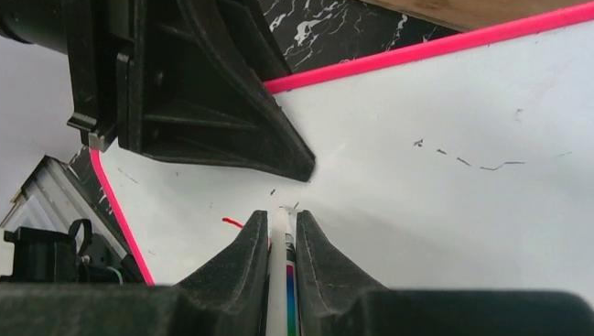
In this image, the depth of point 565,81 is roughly 15 cm.
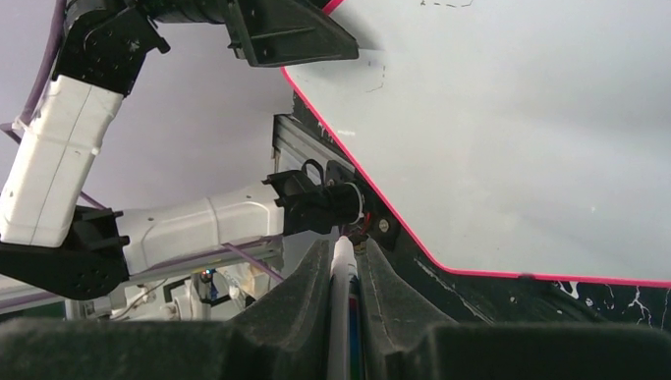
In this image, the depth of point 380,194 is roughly 46 cm.
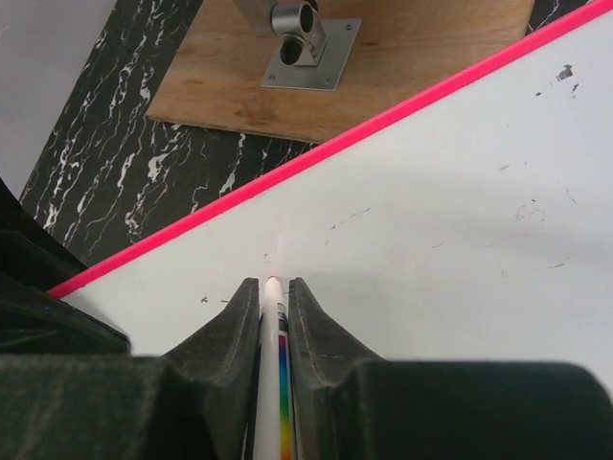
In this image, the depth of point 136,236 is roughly 51 cm.
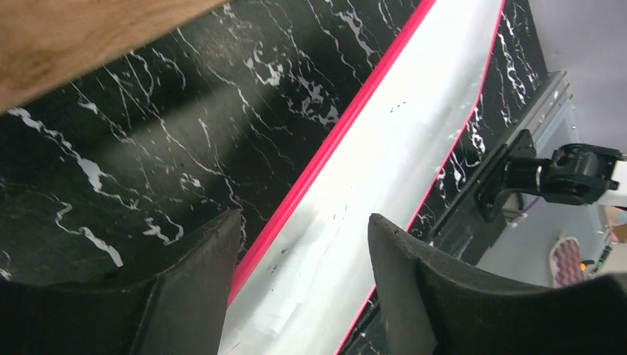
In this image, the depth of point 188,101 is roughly 29 cm.
